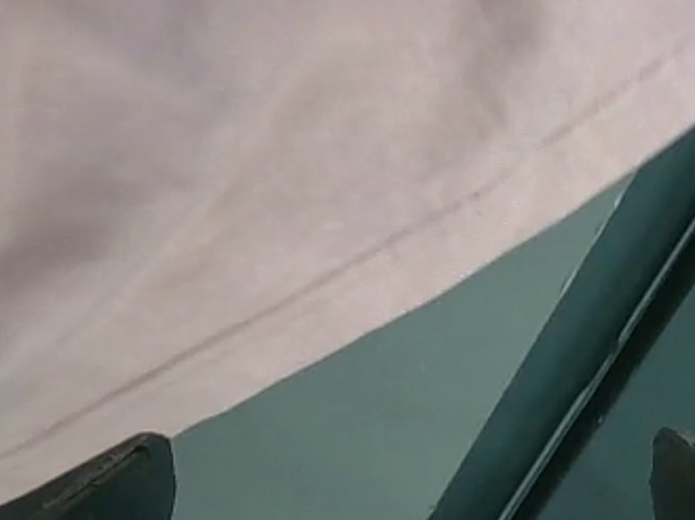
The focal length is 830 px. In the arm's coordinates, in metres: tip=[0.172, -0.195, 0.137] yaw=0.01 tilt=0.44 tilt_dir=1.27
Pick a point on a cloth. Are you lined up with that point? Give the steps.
Cloth: at (104, 127)
Spot straight below the gripper: (357, 235)
Offset right in the picture ≈ -0.071 m
Offset up in the picture ≈ 0.037 m
Picture right, in the arm's axes = (cos(yaw), sin(yaw)) = (cos(0.01), sin(0.01)) = (1.000, 0.010)
Picture up, in the arm's axes = (-sin(yaw), cos(yaw)) = (-0.010, 1.000)
Move = offset right × picture right + offset up × picture up = -0.071 × (1.000, 0.010) + 0.037 × (-0.010, 1.000) = (-0.071, 0.036) m
Target = tip + move = (0.172, -0.195) + (-0.071, 0.036) = (0.101, -0.159) m
Distance to move = √((-0.071)² + 0.036²) = 0.080 m
Lined up (within 0.02 m)? 0.080 ≥ 0.02, so no
